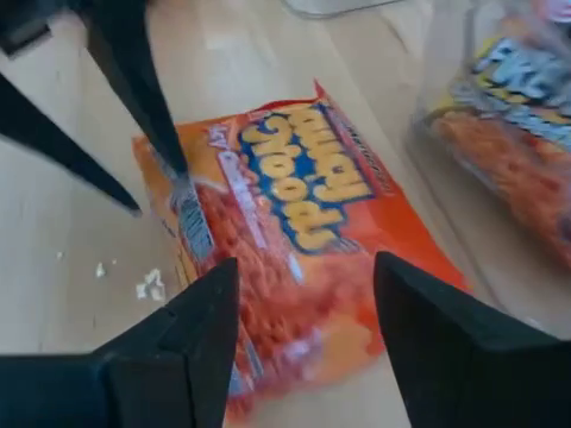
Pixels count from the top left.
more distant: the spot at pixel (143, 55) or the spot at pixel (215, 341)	the spot at pixel (143, 55)
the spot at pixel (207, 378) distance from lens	0.07 m
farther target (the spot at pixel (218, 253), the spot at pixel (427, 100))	the spot at pixel (427, 100)
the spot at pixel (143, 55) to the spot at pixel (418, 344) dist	0.14 m
